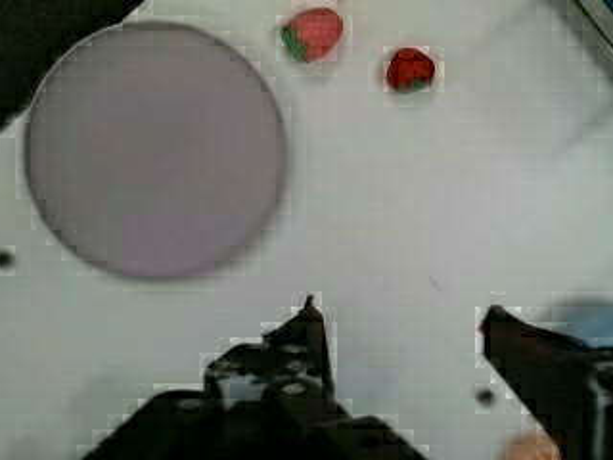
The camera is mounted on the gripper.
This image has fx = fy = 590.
[INFO] Euclidean distance the plate located at (156, 148) to the spot at pixel (167, 121): 2.7 cm
[INFO] real distance the spot at pixel (370, 309) to the spot at pixel (46, 181): 32.7 cm
[INFO] depth to the spot at pixel (127, 206): 54.6 cm
